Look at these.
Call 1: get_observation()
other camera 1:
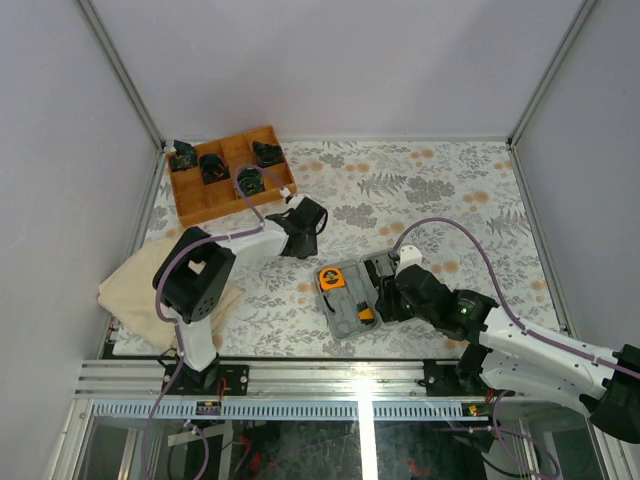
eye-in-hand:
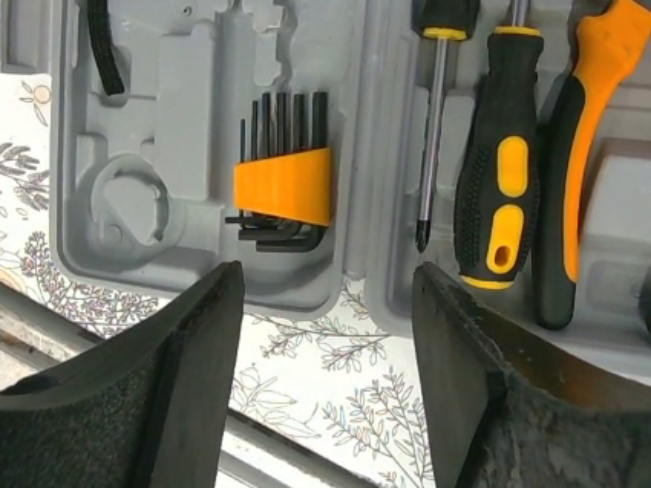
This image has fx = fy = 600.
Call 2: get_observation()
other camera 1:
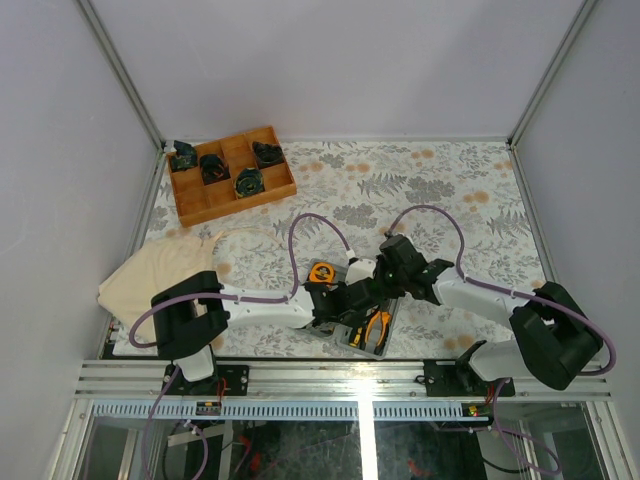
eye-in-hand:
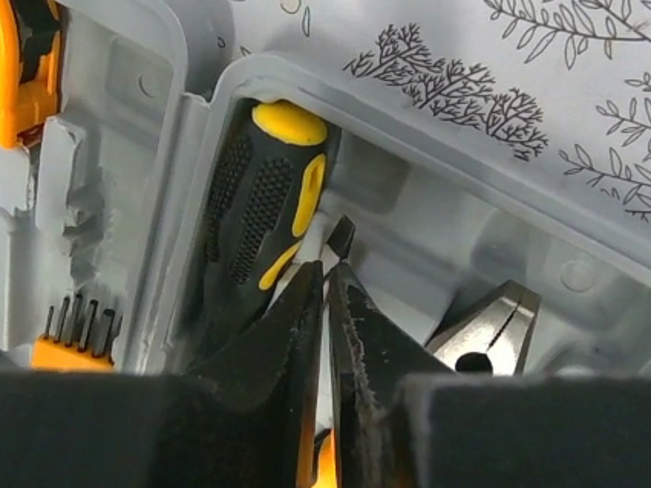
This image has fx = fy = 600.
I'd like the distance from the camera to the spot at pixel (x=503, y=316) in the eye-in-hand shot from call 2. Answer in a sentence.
From the lens, the spot at pixel (x=503, y=316) in the eye-in-hand shot from call 2 is about 141 mm away.
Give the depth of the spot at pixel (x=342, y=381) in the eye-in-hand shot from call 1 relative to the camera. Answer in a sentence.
The z-distance from the camera to the spot at pixel (x=342, y=381) in the eye-in-hand shot from call 1 is 248 mm.
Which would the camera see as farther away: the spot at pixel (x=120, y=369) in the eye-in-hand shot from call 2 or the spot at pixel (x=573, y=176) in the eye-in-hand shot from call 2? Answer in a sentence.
Comparing the spot at pixel (x=573, y=176) in the eye-in-hand shot from call 2 and the spot at pixel (x=120, y=369) in the eye-in-hand shot from call 2, the more distant object is the spot at pixel (x=120, y=369) in the eye-in-hand shot from call 2.
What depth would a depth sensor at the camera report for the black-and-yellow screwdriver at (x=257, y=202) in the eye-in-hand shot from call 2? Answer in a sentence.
The distance from the camera to the black-and-yellow screwdriver at (x=257, y=202) in the eye-in-hand shot from call 2 is 141 mm.
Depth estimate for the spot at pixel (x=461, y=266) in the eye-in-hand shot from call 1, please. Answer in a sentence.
The spot at pixel (x=461, y=266) in the eye-in-hand shot from call 1 has a depth from the camera of 200 mm.
